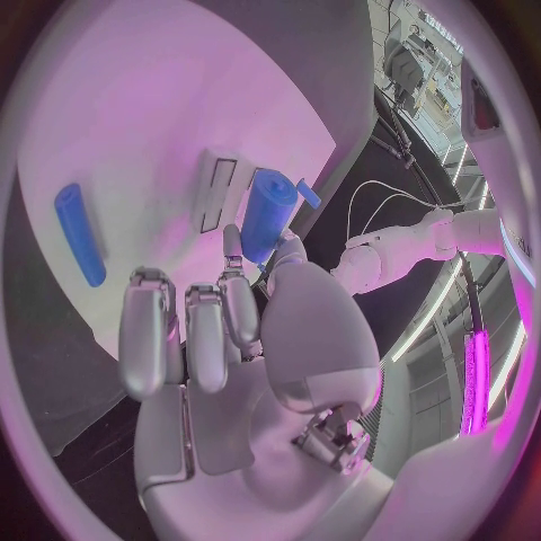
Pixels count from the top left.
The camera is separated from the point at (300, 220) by 45.3 centimeters.
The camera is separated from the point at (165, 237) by 10.7 centimeters.
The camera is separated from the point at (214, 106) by 7.1 centimeters.
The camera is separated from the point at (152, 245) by 10.1 centimeters.
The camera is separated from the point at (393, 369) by 152.8 centimeters.
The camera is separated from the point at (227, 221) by 13.9 centimeters.
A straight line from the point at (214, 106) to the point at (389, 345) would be 129.2 centimeters long.
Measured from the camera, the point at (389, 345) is 82.6 centimeters away.
